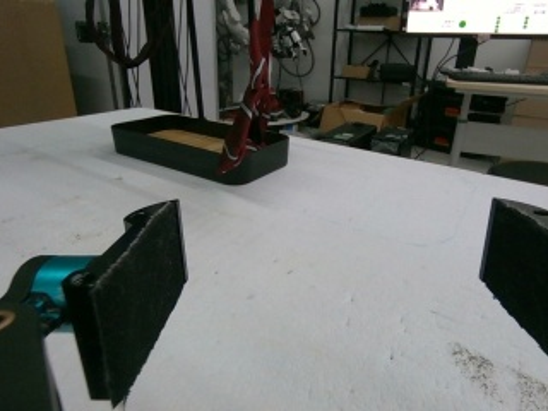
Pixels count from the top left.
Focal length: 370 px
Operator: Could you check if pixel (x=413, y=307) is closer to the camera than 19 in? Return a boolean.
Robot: true
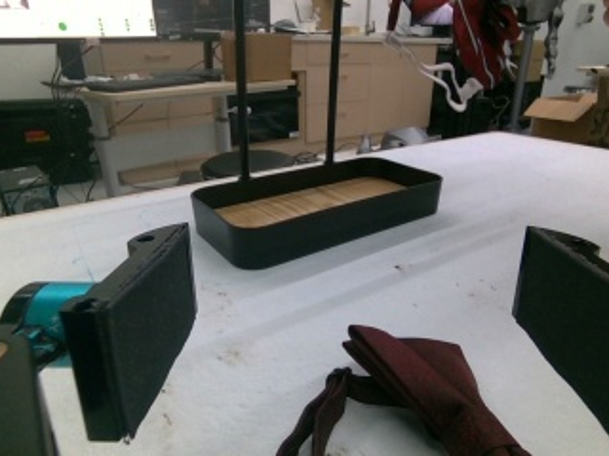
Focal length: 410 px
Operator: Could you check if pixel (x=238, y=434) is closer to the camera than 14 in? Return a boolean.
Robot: true
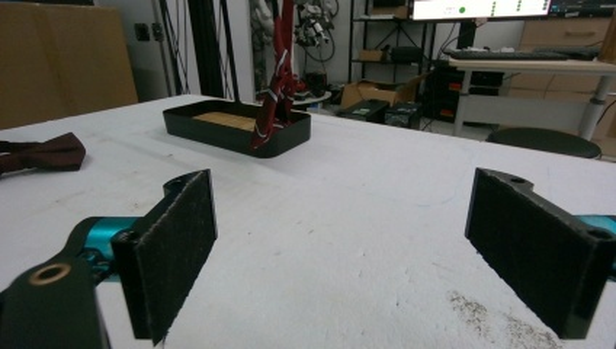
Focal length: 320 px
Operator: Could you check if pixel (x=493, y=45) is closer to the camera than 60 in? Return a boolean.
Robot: false
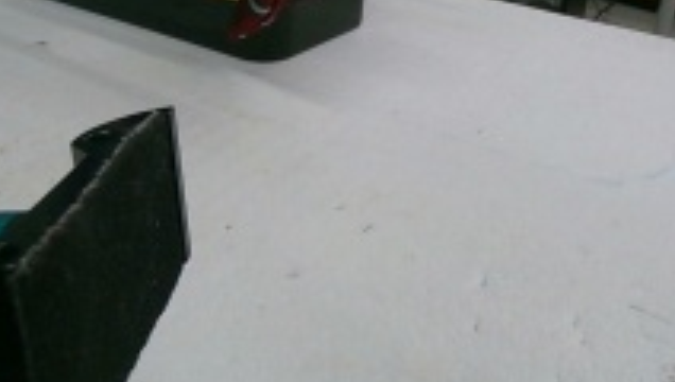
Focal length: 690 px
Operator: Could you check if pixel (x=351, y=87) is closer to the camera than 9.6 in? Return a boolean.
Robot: false
